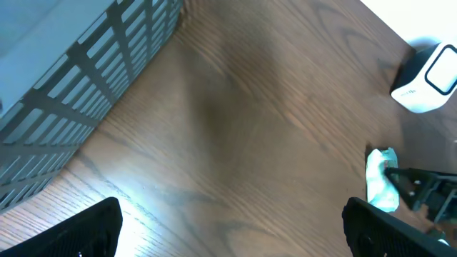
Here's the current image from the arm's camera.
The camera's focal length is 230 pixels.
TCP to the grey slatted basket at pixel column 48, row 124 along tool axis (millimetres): 94
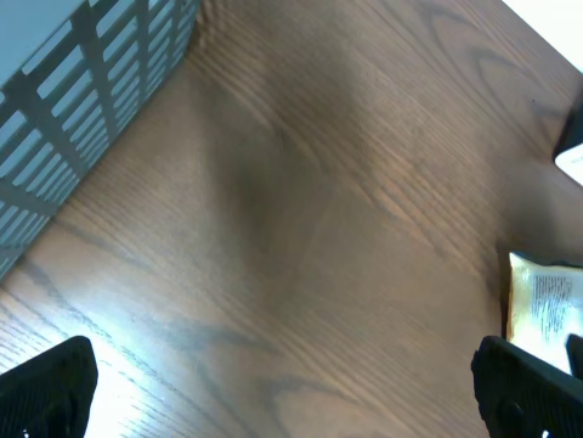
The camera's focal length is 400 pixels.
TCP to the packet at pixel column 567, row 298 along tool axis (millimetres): 269
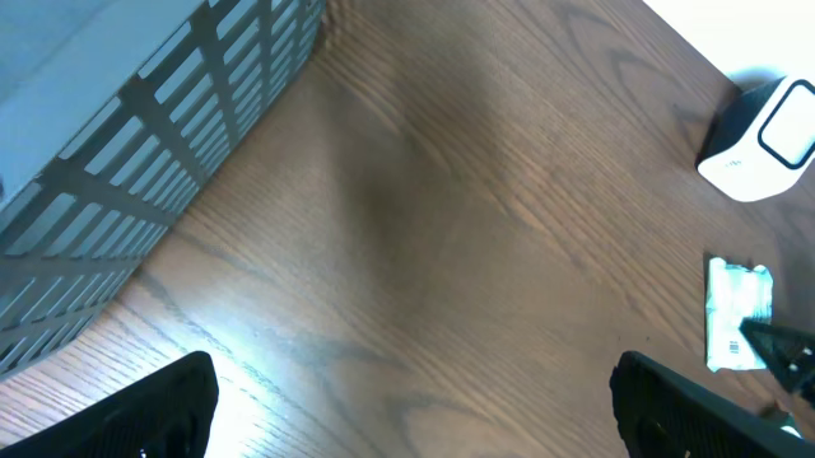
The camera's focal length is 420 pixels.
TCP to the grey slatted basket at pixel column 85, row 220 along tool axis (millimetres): 93
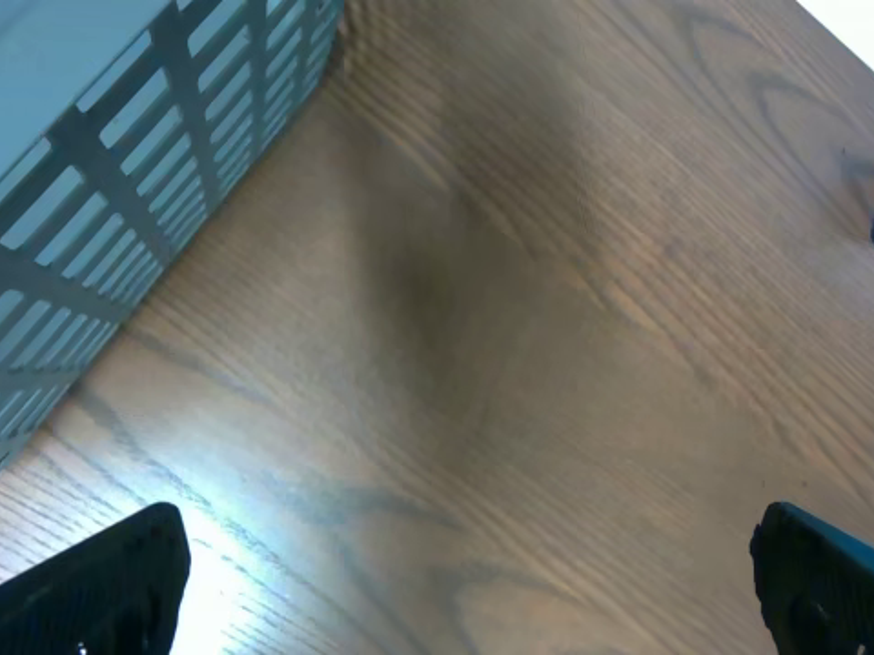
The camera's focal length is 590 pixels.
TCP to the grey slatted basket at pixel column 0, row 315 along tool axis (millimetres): 93
